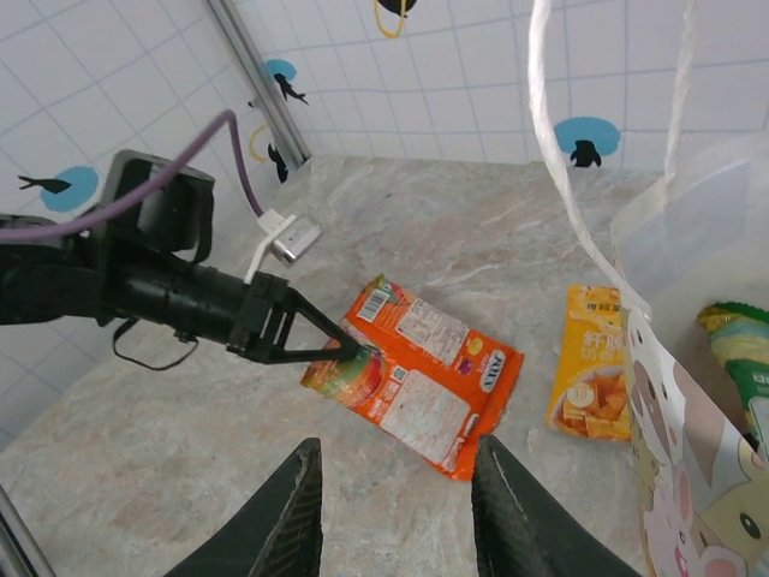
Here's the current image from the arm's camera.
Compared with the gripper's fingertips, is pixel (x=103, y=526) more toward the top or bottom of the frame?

bottom

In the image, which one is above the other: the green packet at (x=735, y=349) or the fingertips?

the green packet at (x=735, y=349)

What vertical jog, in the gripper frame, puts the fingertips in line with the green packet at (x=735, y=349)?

down: 36 millimetres

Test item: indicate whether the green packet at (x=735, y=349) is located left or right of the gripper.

right

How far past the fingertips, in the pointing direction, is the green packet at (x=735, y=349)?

about 97 millimetres

